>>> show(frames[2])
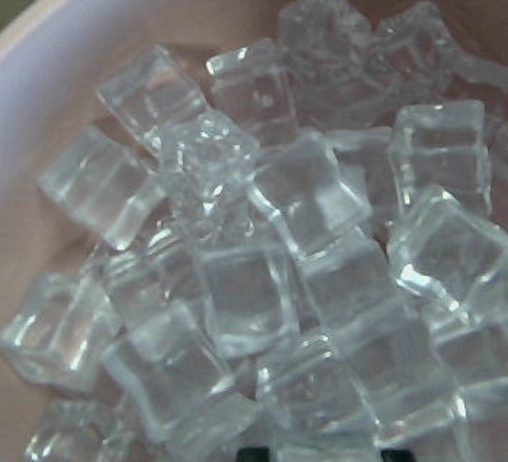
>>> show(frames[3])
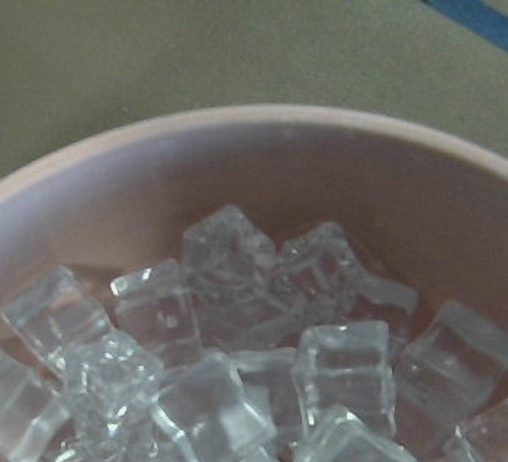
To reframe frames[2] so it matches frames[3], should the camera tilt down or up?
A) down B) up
B
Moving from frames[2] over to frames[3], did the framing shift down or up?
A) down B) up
B
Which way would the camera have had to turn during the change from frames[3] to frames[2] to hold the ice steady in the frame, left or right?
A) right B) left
A
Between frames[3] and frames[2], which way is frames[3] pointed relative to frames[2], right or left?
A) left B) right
B
